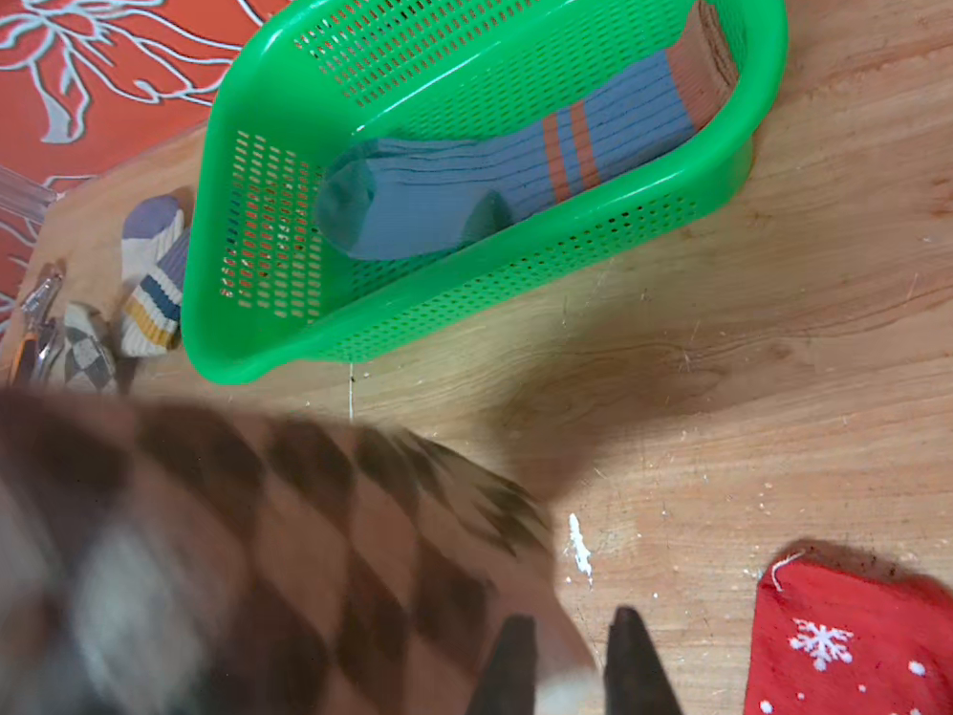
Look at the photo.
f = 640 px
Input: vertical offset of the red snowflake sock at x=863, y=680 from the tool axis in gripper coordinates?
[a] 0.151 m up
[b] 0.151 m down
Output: b
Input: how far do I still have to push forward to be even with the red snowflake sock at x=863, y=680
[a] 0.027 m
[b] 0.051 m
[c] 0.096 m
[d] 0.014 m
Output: c
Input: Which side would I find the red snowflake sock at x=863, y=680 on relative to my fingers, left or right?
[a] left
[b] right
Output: b
